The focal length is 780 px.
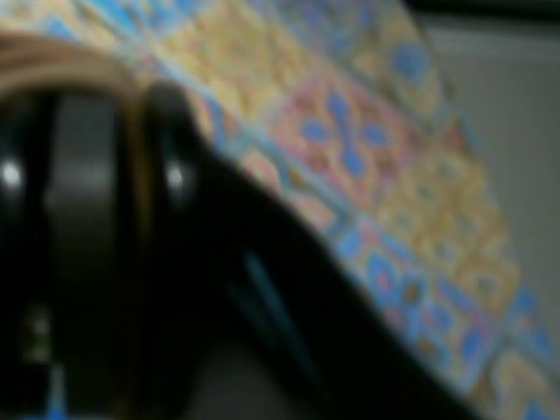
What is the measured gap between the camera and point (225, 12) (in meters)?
0.502

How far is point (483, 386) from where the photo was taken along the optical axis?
40.2 cm

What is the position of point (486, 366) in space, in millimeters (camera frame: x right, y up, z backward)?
(96, -76, -409)

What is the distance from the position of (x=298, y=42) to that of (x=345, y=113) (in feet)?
0.199

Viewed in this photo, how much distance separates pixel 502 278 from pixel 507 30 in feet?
0.704

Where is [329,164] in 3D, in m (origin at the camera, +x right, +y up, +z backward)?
(0.025, 0.026, -0.453)

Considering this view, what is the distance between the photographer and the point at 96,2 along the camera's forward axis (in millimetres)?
470

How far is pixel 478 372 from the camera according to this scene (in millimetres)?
405

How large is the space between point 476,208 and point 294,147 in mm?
107

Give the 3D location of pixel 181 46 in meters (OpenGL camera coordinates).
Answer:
(-0.061, 0.099, -0.471)

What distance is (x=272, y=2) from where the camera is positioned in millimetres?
523

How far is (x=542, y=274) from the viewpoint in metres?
0.456

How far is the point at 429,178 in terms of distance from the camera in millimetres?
471

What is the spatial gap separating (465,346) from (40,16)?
0.296 m

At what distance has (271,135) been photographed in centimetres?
45.0

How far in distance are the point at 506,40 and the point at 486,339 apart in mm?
243

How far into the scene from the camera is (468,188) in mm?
476
